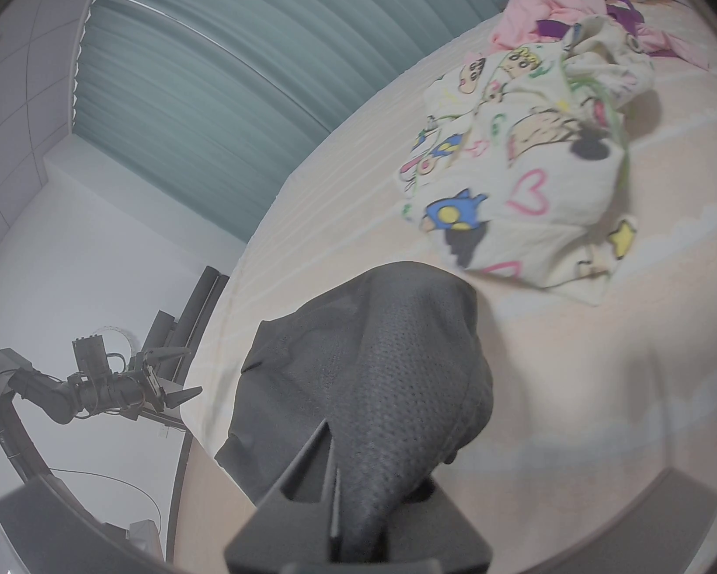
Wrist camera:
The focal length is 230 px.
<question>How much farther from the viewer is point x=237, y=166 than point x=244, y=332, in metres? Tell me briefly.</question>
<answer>Just about 1.25 m.</answer>
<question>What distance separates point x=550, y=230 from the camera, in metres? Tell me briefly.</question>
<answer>About 0.07 m.</answer>
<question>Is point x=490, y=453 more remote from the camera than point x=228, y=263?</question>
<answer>No.</answer>
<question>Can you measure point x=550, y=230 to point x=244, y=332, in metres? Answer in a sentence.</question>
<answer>My estimate is 0.46 m.</answer>
